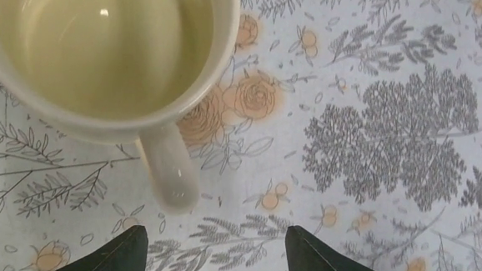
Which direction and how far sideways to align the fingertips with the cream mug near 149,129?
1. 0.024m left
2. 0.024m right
1. 0.024m left

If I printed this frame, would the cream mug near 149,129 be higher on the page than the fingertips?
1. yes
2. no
1. yes

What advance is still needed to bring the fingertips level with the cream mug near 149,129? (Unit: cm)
1.6cm.

